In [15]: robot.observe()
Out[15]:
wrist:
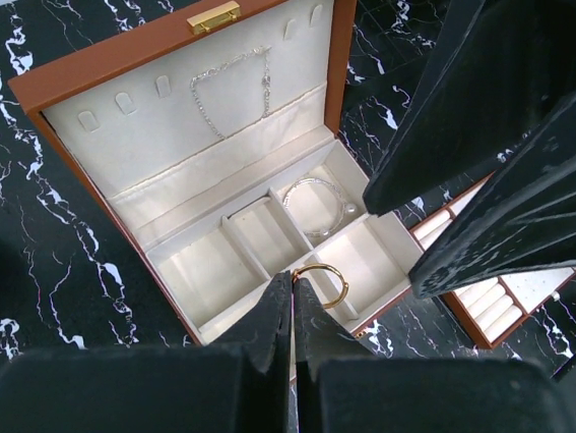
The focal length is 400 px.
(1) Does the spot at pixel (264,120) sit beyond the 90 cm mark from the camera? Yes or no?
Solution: No
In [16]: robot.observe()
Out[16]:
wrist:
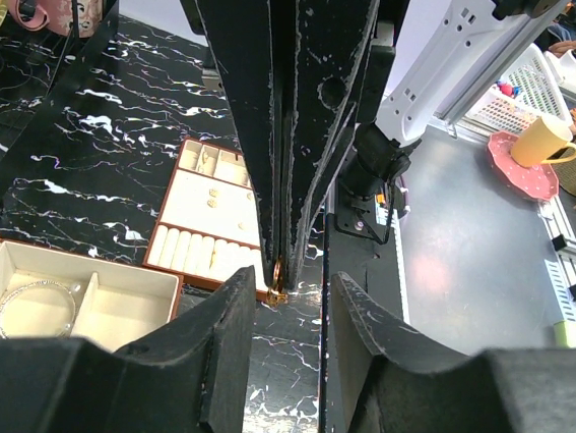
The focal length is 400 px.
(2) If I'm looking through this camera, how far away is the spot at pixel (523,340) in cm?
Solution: 61.6 cm
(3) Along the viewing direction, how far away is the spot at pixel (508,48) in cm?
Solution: 76.1 cm
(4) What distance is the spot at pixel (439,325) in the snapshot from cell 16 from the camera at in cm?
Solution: 57.4 cm
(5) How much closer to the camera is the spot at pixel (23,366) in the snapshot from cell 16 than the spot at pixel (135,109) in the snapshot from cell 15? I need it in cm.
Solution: 23.3 cm
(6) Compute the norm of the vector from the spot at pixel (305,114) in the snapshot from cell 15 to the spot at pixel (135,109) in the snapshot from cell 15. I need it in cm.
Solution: 17.2 cm
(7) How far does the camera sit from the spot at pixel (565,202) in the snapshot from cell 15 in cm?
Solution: 10.4 cm
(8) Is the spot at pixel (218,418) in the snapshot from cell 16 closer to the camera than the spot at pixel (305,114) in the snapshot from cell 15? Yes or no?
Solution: Yes
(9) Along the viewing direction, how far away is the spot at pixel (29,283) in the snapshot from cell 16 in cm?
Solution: 40.7 cm
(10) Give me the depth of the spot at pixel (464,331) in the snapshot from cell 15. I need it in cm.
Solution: 43.8 cm
